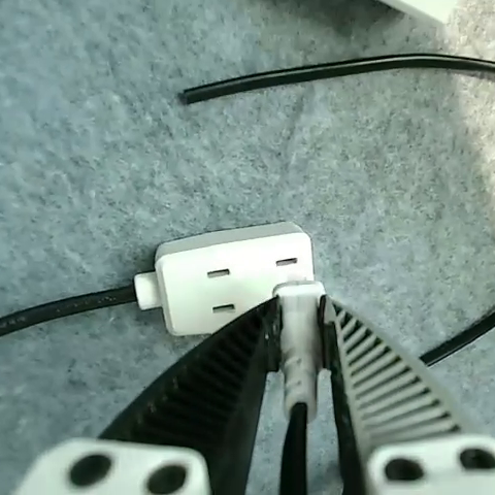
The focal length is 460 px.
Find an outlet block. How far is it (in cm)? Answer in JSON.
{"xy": [233, 276], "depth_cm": 14.8}
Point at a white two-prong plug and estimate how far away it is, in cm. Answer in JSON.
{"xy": [298, 325], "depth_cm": 13.3}
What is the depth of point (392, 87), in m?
0.159
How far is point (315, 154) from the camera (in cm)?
15.9
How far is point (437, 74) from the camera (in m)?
0.162
